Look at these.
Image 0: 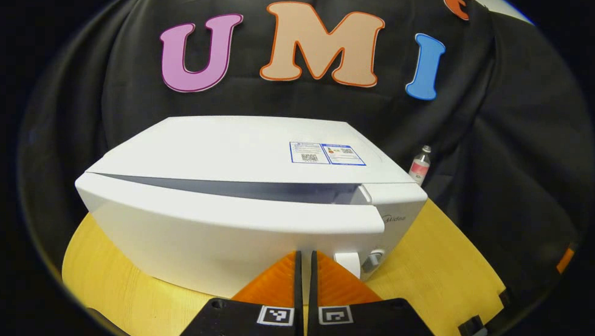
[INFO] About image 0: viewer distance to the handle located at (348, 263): 0.131 metres
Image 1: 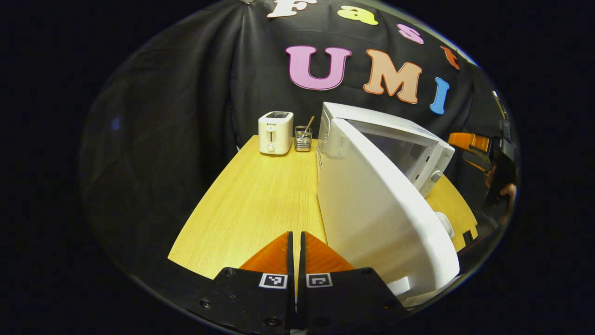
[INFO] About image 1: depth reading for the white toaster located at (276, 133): 0.529 metres
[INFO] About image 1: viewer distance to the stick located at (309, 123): 0.670 metres
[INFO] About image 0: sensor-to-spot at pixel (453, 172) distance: 0.650 metres
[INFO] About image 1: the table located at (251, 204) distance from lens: 0.362 metres
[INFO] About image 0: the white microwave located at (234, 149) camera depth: 0.212 metres
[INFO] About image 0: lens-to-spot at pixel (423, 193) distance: 0.162 metres
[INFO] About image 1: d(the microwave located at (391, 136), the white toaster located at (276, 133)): 0.388 metres
